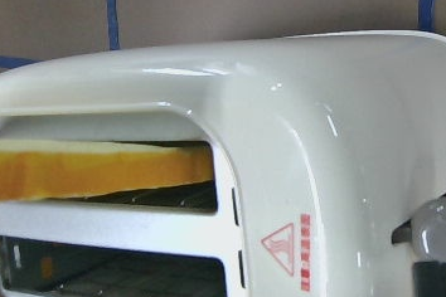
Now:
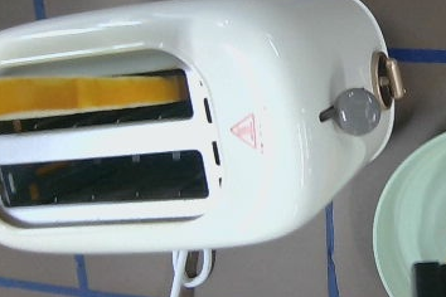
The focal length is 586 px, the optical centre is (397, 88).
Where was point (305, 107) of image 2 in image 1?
[369, 220]
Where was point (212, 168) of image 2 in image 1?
[236, 288]
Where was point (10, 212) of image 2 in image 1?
[8, 295]
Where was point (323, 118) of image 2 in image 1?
[394, 240]
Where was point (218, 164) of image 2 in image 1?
[243, 285]
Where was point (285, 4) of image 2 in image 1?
[361, 60]
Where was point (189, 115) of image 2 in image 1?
[213, 208]
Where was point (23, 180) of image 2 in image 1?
[32, 252]
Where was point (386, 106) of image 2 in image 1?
out of view
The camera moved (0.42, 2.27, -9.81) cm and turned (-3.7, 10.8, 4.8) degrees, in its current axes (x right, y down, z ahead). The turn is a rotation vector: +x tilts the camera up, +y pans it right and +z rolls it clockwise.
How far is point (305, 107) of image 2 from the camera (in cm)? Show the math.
Same point in image 1: (369, 220)
Lens distortion: small
Corrected for the turn = (369, 220) rotated by (3.7, -10.8, -4.8) degrees = (267, 190)
Shift in y = 190 - 107 = 83 px
Pixels from centre = 190 - 88 = 102 px
Depth = (focal length * move down - pixels from centre * move ahead) / shift = (586 * 2.27 - 102 * (-9.81)) / 83 = (1330.22 - (-1000.62)) / 83 = 2330.84 / 83 = 28.1 cm
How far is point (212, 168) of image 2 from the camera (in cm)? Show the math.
Same point in image 1: (236, 288)
Lens distortion: small
Corrected for the turn = (236, 288) rotated by (3.7, -10.8, -4.8) degrees = (131, 277)
Shift in y = 277 - 168 = 109 px
Pixels from centre = 277 - 88 = 189 px
Depth = (focal length * move down - pixels from centre * move ahead) / shift = (586 * 2.27 - 189 * (-9.81)) / 109 = (1330.22 - (-1854.09)) / 109 = 3184.31 / 109 = 29.2 cm
